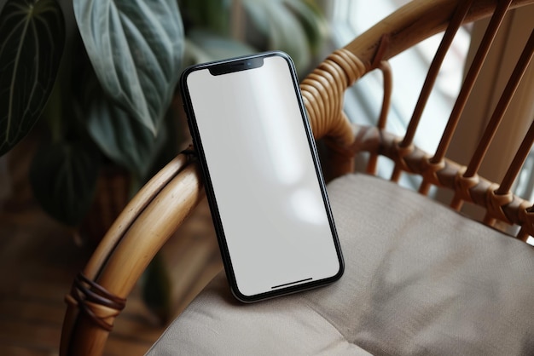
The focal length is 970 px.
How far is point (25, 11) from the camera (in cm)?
65.8
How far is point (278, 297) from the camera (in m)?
0.579
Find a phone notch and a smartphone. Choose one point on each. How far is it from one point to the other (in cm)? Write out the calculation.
Phone notch: at (236, 66), depth ≈ 58.6 cm
Smartphone: at (262, 175), depth ≈ 58.8 cm
Gap across the image ≈ 6.8 cm
Depth gap = 58.8 - 58.6 = 0.2 cm
Distance = sqrt(gap across the image^2 + depth gap^2) = sqrt(6.8^2 + 0.2^2) = 6.8 cm
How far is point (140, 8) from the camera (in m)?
0.677
